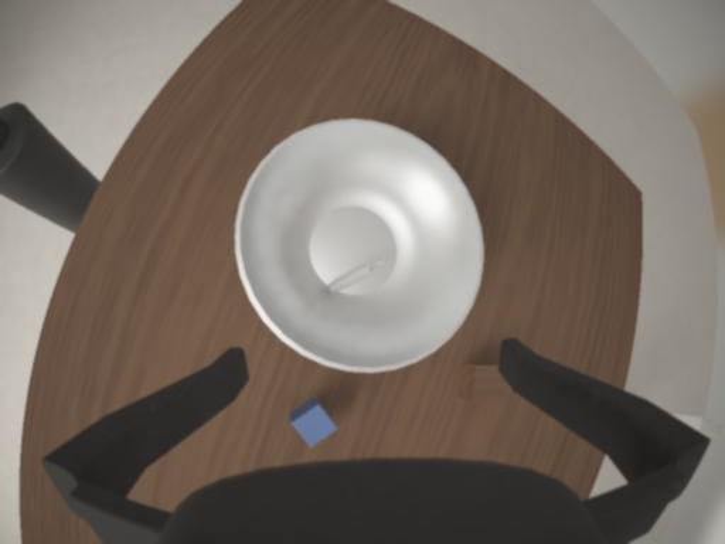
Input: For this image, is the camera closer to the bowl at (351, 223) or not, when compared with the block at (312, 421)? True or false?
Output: false
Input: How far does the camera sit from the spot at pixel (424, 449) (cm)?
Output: 27.1cm
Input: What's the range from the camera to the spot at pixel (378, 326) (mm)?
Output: 259mm
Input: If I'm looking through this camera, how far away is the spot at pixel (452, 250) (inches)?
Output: 10.7in
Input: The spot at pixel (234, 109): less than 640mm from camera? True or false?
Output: true
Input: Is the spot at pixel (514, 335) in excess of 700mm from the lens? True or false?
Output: false
